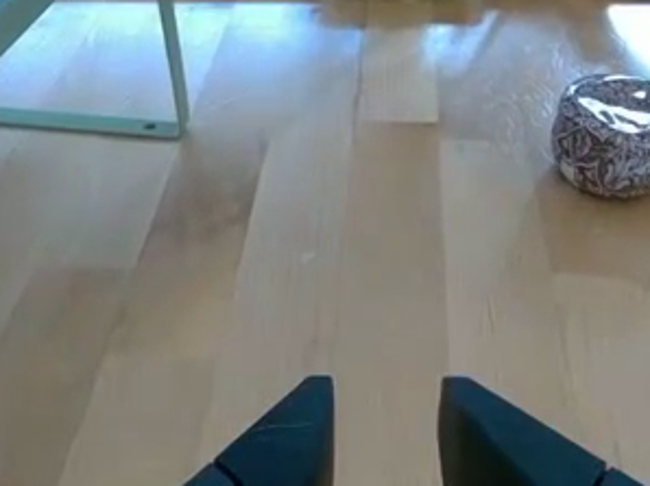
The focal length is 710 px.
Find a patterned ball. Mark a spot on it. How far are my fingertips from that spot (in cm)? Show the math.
Where the fingertips would meet: pixel (384, 407), depth ≈ 11.0 cm
Patterned ball: pixel (624, 120), depth ≈ 32.1 cm
Ahead = object depth − fingertip depth = 32.1 − 11.0 = 21.1 cm
Right of the fingertips ≈ 13.0 cm
Down from the fingertips ≈ -9.3 cm
Total distance = √(ahead² + right² + down²) = √(21.1² + 13.0² + (-9.3)²) = 26.5 cm
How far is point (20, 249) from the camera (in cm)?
33.3
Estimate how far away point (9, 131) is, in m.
0.400
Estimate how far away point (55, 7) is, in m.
0.505
